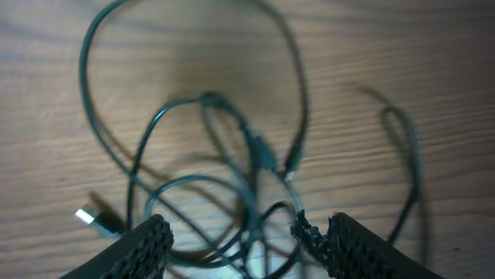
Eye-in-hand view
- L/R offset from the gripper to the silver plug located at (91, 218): Left by 0.119 m.
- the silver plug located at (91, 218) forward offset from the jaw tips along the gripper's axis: 0.072 m.
